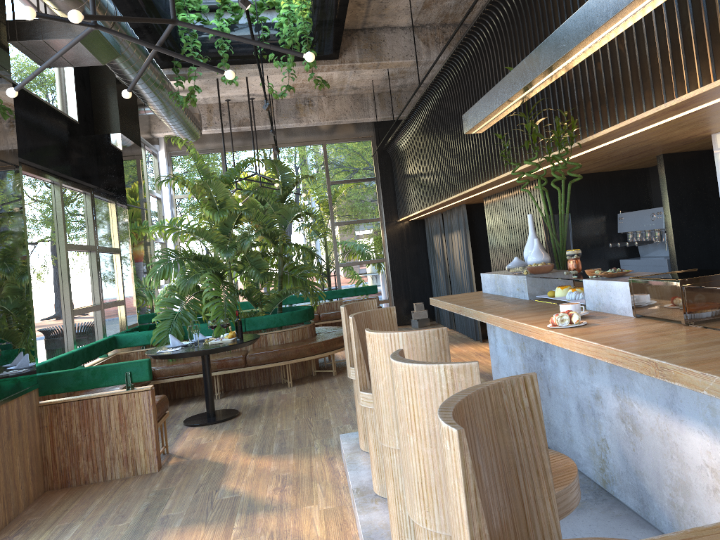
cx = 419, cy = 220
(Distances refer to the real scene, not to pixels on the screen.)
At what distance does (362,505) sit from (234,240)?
6.06 metres

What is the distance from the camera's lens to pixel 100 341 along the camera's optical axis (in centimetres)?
686

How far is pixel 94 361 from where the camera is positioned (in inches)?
269

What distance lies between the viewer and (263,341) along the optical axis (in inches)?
303

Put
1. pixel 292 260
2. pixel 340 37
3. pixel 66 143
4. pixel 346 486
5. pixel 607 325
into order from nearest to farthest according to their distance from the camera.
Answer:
pixel 607 325, pixel 346 486, pixel 66 143, pixel 340 37, pixel 292 260

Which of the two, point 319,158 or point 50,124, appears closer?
point 50,124

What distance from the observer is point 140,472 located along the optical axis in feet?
15.4

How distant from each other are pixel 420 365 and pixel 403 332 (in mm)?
759

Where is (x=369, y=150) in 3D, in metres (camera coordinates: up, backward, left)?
(1.40, -12.51, 1.01)

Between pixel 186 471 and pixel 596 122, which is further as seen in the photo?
pixel 186 471

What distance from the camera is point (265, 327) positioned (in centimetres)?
771

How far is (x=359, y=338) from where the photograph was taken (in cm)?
353

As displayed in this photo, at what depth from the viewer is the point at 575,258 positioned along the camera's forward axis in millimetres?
3612

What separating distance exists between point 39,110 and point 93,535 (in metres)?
4.09

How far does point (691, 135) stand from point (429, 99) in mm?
4447

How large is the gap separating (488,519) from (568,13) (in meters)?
3.74

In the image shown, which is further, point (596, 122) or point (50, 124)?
point (50, 124)

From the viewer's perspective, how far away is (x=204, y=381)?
6.21m

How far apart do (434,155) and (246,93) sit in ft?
13.1

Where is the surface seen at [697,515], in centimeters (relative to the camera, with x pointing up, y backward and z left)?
(-112, -236, -106)

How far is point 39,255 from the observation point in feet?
19.6

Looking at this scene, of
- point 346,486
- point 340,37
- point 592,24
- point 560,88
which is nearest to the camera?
point 592,24

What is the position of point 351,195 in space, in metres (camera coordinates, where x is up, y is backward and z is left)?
(0.50, -12.39, 1.36)
